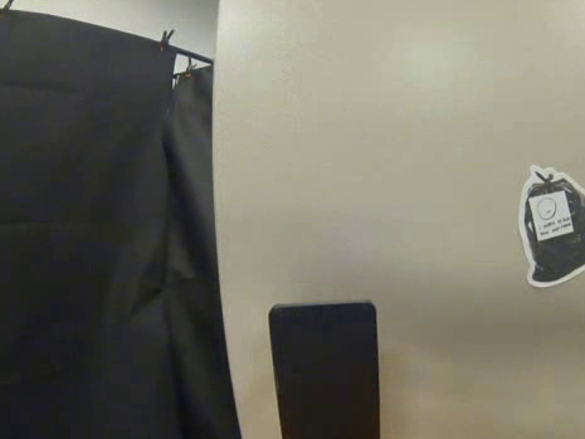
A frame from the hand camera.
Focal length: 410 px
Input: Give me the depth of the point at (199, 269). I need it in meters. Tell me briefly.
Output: Measured from the camera, the point at (199, 269) is 0.94 m away.
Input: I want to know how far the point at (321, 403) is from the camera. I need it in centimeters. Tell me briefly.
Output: Measured from the camera, the point at (321, 403) is 11 cm away.
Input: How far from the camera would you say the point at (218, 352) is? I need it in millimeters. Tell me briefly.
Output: From the lens, the point at (218, 352) is about 893 mm away.
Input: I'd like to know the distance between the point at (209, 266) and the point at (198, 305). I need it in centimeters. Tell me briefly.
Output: Taking depth into account, the point at (209, 266) and the point at (198, 305) are 11 cm apart.
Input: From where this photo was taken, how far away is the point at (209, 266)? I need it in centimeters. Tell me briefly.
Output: In this image, the depth of the point at (209, 266) is roughly 94 cm.
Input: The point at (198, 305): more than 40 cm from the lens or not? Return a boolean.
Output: true
